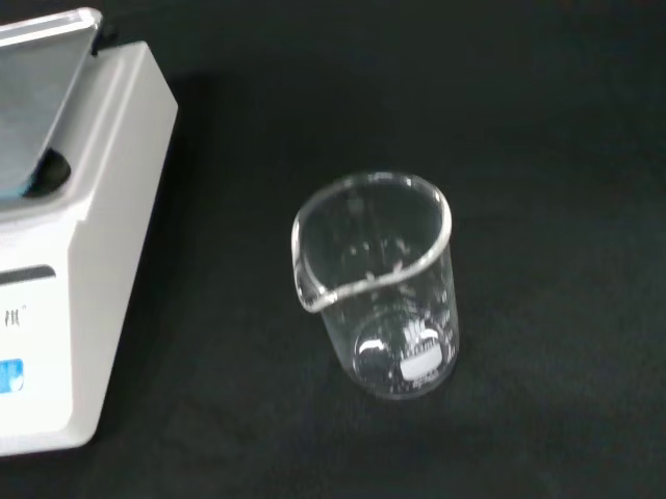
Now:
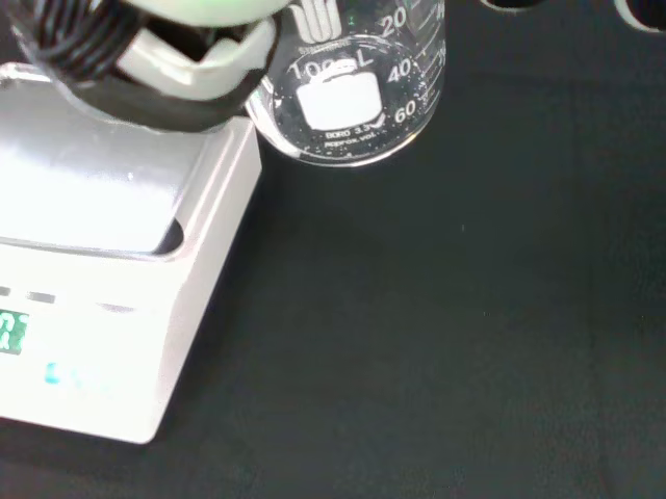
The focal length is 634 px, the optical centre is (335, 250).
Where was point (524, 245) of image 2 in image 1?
[516, 79]
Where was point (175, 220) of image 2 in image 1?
[51, 152]
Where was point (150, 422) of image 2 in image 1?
[80, 415]
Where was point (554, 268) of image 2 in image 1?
[561, 90]
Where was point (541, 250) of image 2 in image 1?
[538, 77]
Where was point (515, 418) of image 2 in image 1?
[575, 265]
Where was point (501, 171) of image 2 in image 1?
[460, 18]
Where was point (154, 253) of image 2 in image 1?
[28, 195]
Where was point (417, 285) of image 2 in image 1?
[398, 161]
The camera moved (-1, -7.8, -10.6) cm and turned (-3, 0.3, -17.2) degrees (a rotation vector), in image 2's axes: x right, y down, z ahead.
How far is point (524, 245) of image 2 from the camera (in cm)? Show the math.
In image 1: (516, 79)
Lens distortion: small
Corrected for the turn = (516, 79) rotated by (3, -0.3, 17.2) degrees = (563, 106)
Parallax in y = 106 - 245 = -139 px
Pixels from centre = 106 - 250 = -144 px
Depth = (focal length × move down - pixels from centre × move ahead) / parallax = (634 × (-7.8) - (-144) × (-10.6)) / (-139) = (-4945.2 - 1526.4) / (-139) = -6471.6 / (-139) = 46.6 cm
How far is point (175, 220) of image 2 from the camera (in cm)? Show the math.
In image 1: (51, 152)
Lens distortion: small
Corrected for the turn = (51, 152) rotated by (3, -0.3, 17.2) degrees = (91, 36)
Parallax in y = 36 - 220 = -184 px
Pixels from centre = 36 - 250 = -214 px
Depth = (focal length × move down - pixels from centre × move ahead) / parallax = (634 × (-7.8) - (-214) × (-10.6)) / (-184) = (-4945.2 - 2268.4) / (-184) = -7213.6 / (-184) = 39.2 cm
